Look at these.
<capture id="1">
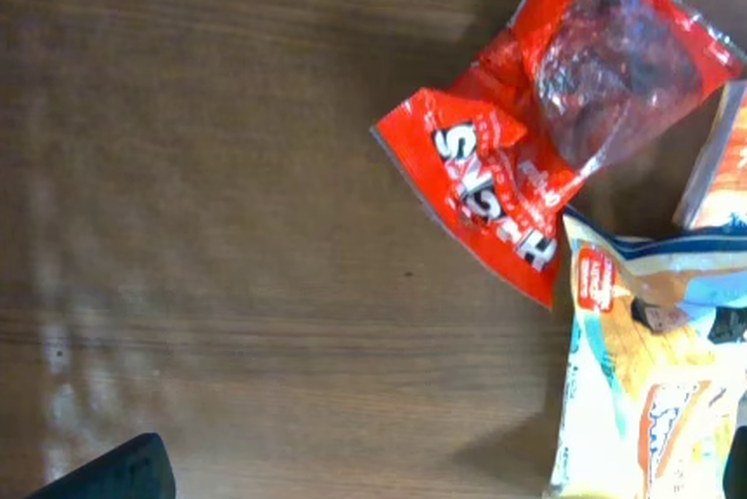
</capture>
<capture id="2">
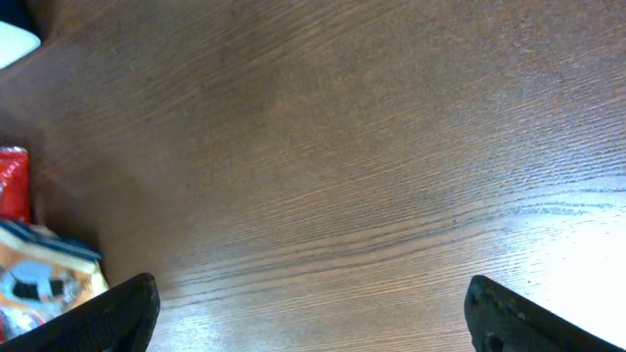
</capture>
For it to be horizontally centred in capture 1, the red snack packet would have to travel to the left.
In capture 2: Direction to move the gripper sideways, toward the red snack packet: left.
